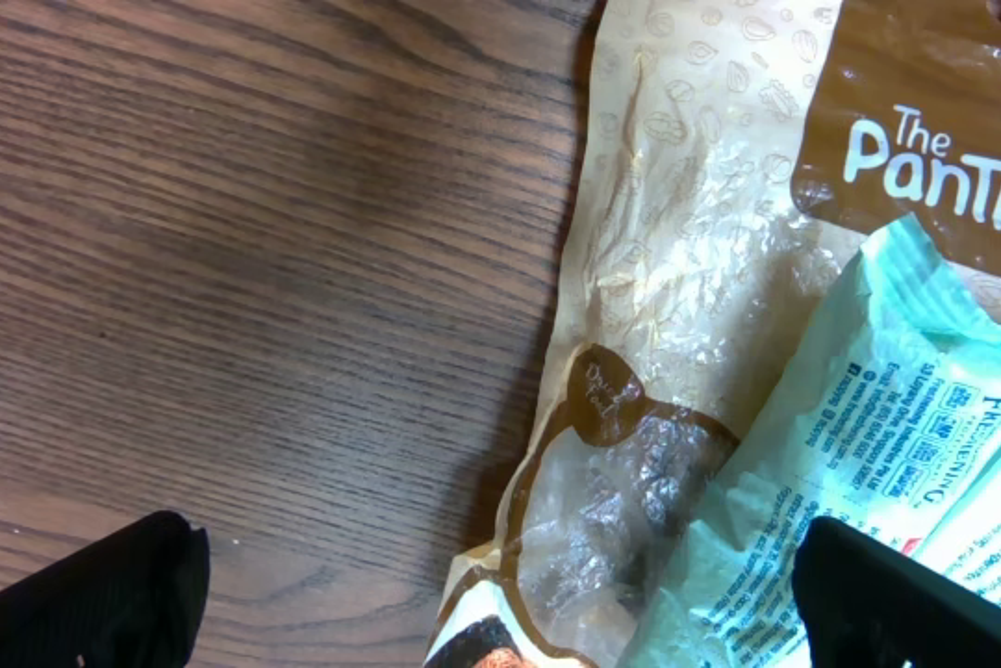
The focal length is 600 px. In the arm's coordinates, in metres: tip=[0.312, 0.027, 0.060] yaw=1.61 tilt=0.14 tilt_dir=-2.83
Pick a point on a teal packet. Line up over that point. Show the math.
Teal packet: at (916, 401)
Going straight down, the gripper lands at: (491, 378)
Offset right in the image ≈ 0.066 m
Offset up in the image ≈ 0.024 m (measured in the arm's xy plane; from this camera angle, the point appears below the landing spot)
Image right, in the arm's axes = (cos(yaw), sin(yaw)) = (cos(1.61), sin(1.61)) = (-0.039, 0.999)
Image up, in the arm's axes = (-sin(yaw), cos(yaw)) = (-0.999, -0.039)
Move = offset right · image right + offset up · image up = 0.066 · (-0.039, 0.999) + 0.024 · (-0.999, -0.039) = (-0.027, 0.065) m
Goal = tip + move = (0.312, 0.027) + (-0.027, 0.065) = (0.285, 0.092) m
Length of the move = √((-0.027)² + 0.065²) = 0.070 m
Lined up already (within 0.02 m)? 0.070 ≥ 0.02, so no
